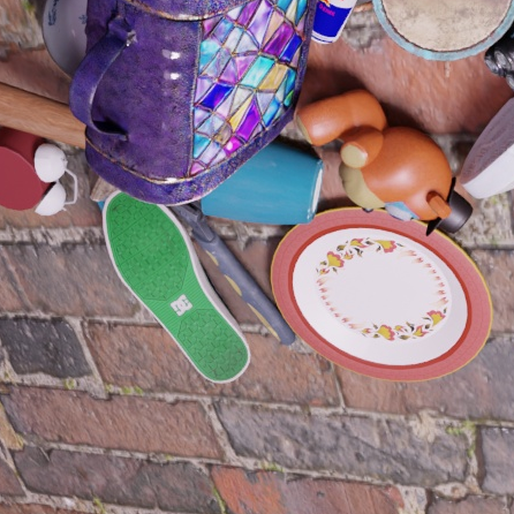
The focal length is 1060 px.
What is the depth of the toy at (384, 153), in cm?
93.3
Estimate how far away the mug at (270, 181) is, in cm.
101.8
